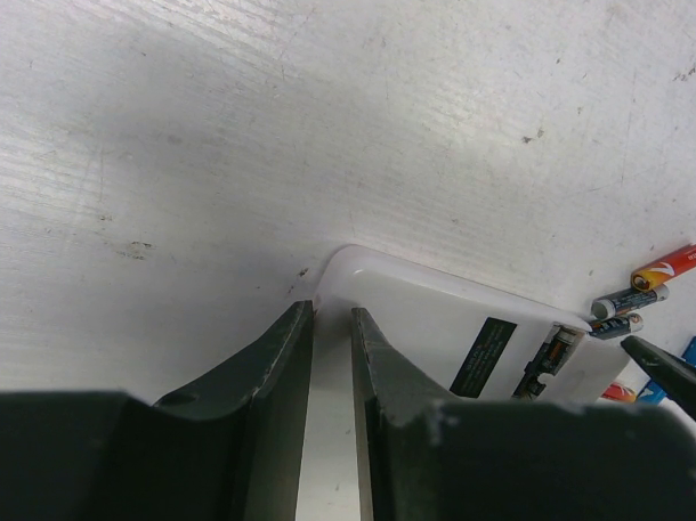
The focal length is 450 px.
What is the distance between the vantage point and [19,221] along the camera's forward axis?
11.8 centimetres

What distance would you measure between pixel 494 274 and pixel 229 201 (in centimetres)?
11.4

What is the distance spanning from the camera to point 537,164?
0.175 metres

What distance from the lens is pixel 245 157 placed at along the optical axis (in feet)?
0.438

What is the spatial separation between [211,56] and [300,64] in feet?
0.081

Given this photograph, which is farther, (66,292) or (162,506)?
(66,292)

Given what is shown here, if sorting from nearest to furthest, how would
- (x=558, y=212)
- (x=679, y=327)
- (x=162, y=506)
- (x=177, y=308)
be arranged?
(x=162, y=506)
(x=177, y=308)
(x=558, y=212)
(x=679, y=327)

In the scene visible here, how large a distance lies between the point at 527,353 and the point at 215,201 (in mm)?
142

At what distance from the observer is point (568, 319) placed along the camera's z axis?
20.2cm

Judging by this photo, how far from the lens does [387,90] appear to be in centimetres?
14.2

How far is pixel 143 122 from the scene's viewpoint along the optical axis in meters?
0.120

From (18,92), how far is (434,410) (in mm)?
125

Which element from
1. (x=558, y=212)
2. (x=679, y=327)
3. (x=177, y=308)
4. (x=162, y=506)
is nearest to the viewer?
(x=162, y=506)

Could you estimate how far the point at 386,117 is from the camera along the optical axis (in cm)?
14.5

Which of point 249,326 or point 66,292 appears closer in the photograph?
point 66,292

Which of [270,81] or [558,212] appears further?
[558,212]

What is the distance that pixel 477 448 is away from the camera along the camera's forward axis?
0.031 m

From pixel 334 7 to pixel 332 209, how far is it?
59 millimetres

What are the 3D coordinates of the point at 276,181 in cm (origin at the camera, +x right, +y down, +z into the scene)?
(-2.2, -2.4, 14.0)

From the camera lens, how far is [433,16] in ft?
0.451

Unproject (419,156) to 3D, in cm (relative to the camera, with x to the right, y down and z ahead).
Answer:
(2.4, -3.6, 15.5)

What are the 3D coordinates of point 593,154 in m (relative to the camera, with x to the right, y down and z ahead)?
(0.101, -0.044, 0.184)
